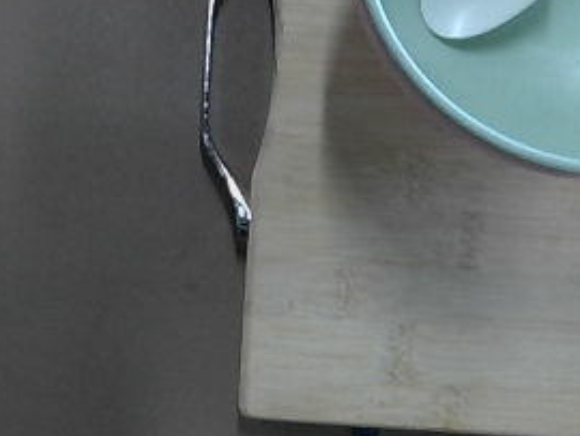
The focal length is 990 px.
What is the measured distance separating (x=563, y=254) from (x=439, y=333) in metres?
0.05

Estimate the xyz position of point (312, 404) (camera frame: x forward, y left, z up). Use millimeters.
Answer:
(326, -7, -61)

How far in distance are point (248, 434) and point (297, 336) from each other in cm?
3.9

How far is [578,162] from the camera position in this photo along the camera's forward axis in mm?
256

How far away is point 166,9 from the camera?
337 mm

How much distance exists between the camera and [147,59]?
336 mm

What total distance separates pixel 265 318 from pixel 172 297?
0.110ft

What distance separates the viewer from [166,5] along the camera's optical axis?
337 millimetres

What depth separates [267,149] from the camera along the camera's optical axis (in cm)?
32.7

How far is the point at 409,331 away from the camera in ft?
1.08

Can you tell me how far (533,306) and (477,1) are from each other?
101 millimetres

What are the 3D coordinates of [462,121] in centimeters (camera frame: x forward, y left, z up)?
(25.5, -4.4, 2.5)

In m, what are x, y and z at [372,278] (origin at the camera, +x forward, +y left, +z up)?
(0.327, -0.027, -0.020)

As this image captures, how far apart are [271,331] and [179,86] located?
0.290ft

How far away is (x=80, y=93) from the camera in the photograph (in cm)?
33.5

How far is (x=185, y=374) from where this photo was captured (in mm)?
335

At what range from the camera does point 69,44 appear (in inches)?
13.18
